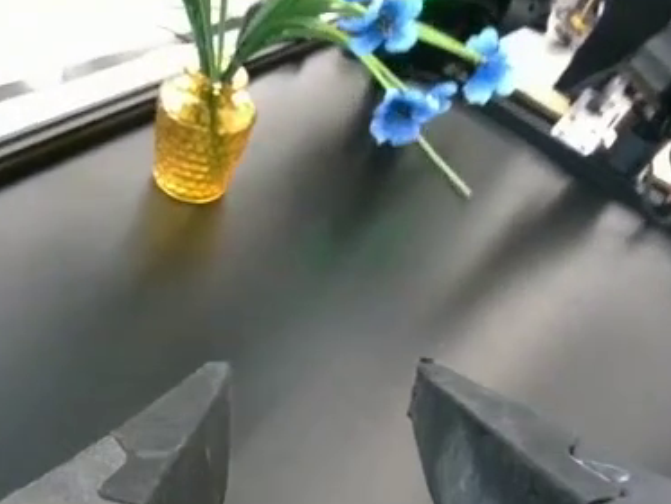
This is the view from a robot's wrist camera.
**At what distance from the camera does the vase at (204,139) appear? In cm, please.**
I'd estimate 41.5 centimeters.

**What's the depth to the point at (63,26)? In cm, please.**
The depth is 209.9 centimeters.

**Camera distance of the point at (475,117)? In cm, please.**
73.8 centimeters or so.

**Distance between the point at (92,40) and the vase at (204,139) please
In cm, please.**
My estimate is 198.6 centimeters.

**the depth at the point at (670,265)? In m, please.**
It's about 0.657 meters away.

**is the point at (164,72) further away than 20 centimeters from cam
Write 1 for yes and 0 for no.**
1

